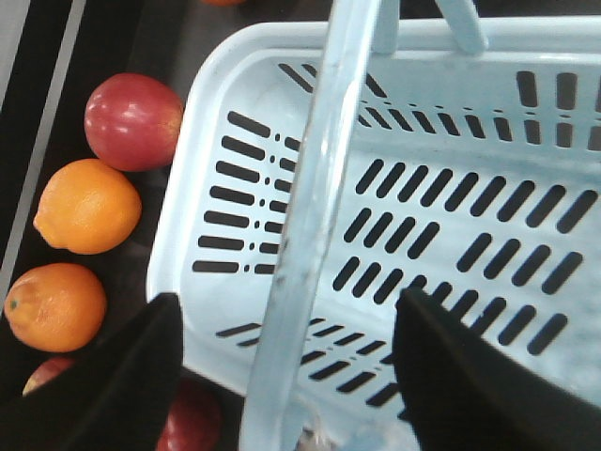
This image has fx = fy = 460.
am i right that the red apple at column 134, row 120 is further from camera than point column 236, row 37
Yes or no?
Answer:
yes
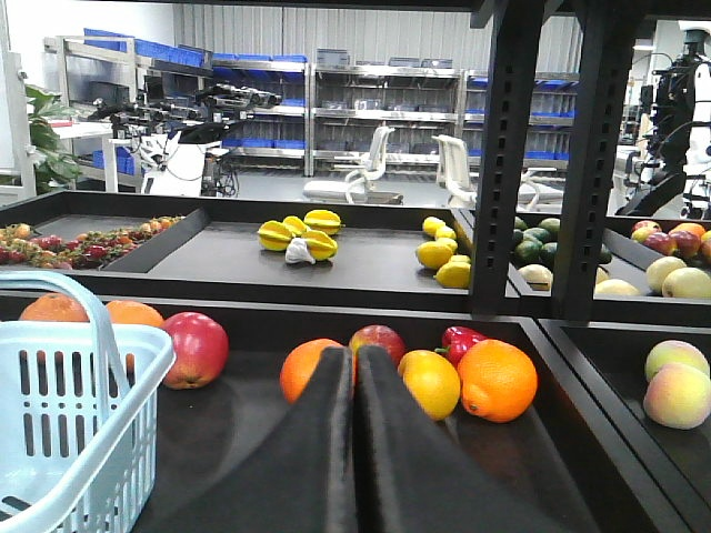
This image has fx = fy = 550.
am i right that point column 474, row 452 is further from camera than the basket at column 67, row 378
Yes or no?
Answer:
yes
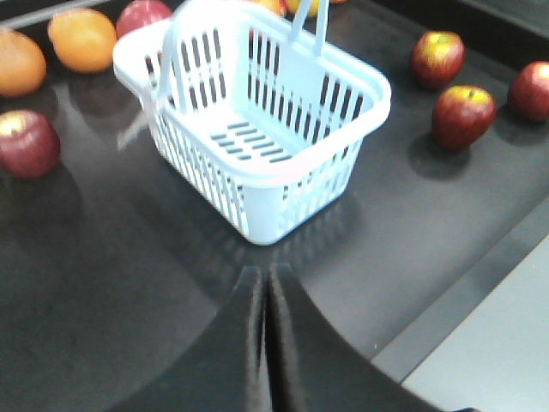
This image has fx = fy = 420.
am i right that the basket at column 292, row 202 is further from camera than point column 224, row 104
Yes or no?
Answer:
no
